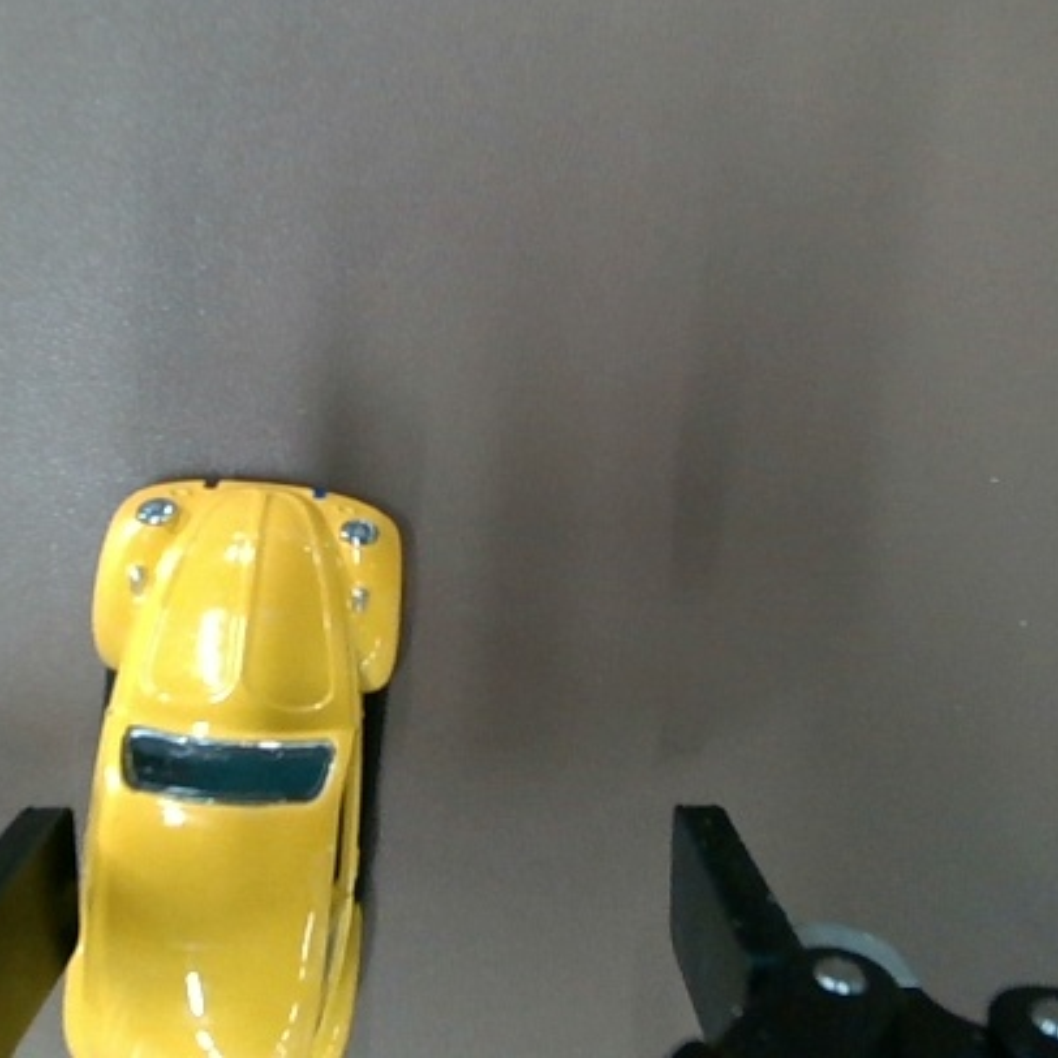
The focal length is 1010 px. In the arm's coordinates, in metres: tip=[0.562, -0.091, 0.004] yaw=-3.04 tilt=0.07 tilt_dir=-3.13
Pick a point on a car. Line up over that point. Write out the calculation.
Car: pixel (230, 775)
Spot straight below the gripper: (376, 784)
Offset right in the image ≈ -0.020 m
Offset up in the image ≈ 0.017 m
Image right, in the arm's axes = (cos(yaw), sin(yaw)) = (cos(-3.04), sin(-3.04)) = (-0.995, -0.101)
Image up, in the arm's axes = (-sin(yaw), cos(yaw)) = (0.101, -0.995)
Move = offset right × image right + offset up × image up = -0.020 × (-0.995, -0.101) + 0.017 × (0.101, -0.995) = (0.022, -0.015) m
New position = tip + move = (0.562, -0.091) + (0.022, -0.015) = (0.584, -0.106) m
Distance to move = √(0.022² + (-0.015)²) = 0.027 m
Lined up to begin with (within 0.02 m)? 0.027 ≥ 0.02, so no
